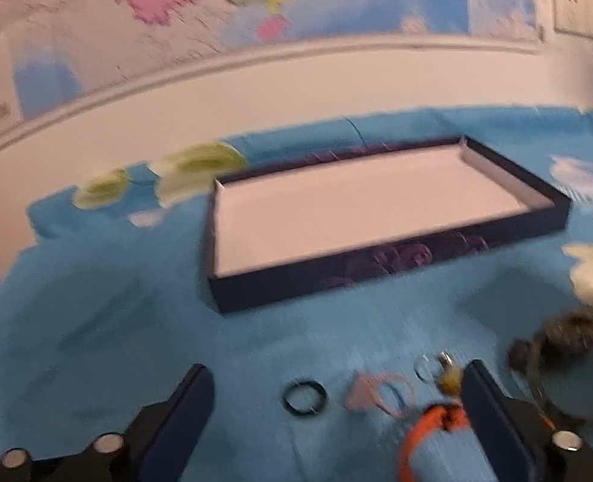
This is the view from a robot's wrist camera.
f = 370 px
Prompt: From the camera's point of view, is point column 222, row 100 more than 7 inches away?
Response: Yes.

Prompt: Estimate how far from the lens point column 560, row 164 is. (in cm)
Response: Point column 560, row 164 sits about 38.0 centimetres away.

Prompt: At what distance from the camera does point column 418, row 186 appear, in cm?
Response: Depth: 36.0 centimetres.

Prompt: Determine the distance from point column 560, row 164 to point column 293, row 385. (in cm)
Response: roughly 43.0 centimetres

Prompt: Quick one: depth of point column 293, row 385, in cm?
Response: Close to 18.4 centimetres.

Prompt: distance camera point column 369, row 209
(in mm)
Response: 332 millimetres, roughly.

